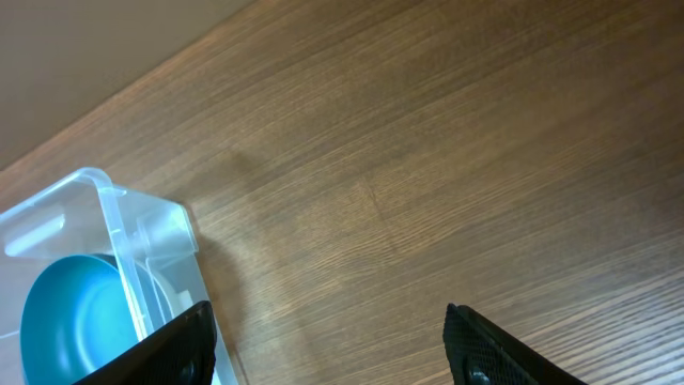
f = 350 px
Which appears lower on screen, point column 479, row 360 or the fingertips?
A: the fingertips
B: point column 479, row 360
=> B
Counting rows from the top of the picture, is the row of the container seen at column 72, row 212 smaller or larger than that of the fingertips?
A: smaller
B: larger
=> A
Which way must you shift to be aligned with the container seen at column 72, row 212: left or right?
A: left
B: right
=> A
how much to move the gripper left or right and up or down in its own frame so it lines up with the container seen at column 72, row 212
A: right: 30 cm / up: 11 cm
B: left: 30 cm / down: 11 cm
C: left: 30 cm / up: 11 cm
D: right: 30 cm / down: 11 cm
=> B
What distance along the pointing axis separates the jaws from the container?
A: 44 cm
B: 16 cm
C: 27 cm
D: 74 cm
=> C
